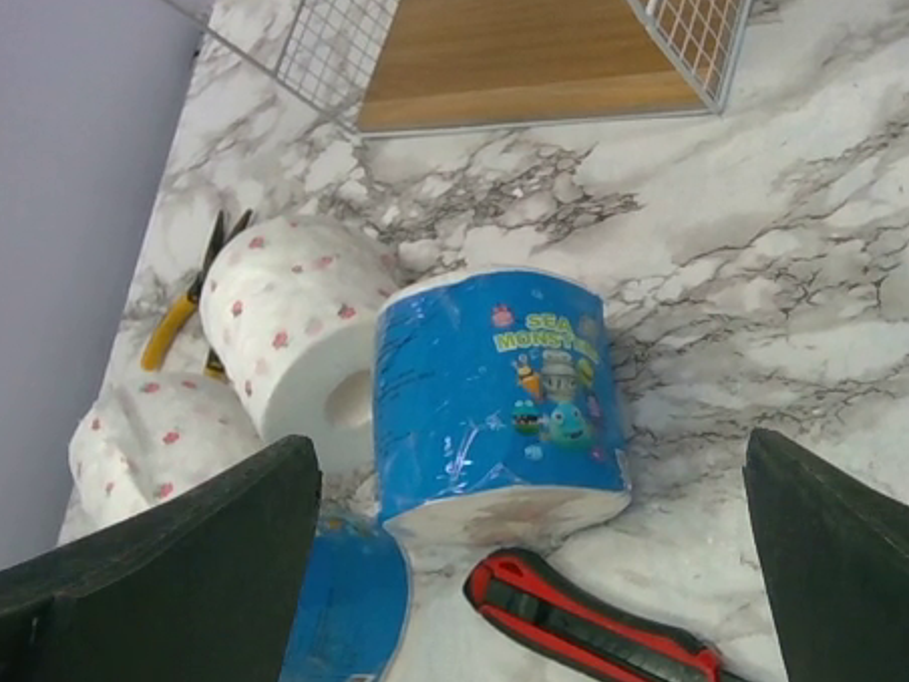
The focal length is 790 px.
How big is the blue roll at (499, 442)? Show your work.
Real span ≈ 12.3 cm
Opposite edges: (485, 273), (508, 541)
Span in pixels = sqrt((508 - 485)^2 + (541 - 273)^2) = 269 px
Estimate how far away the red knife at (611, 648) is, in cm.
35.1
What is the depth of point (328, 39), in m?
0.671
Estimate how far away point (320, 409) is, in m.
0.425
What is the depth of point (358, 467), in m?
0.494
